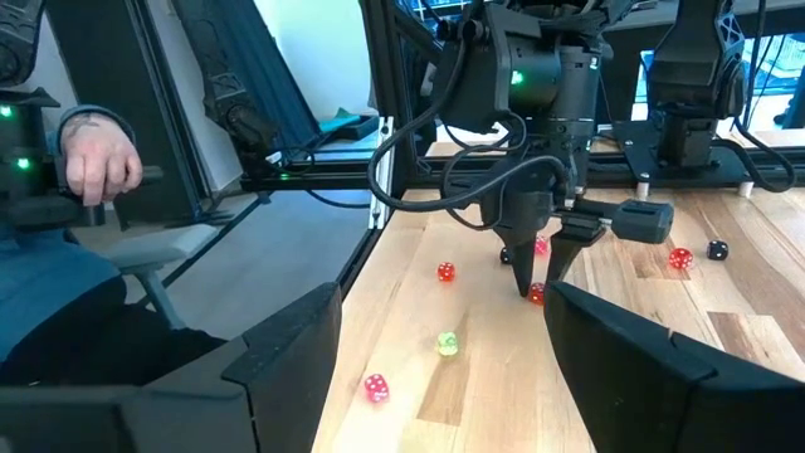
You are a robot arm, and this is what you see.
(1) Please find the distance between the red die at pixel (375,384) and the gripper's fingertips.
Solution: 8.4 inches
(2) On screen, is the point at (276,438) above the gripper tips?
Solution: no
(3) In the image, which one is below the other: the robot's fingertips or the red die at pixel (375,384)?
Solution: the red die at pixel (375,384)
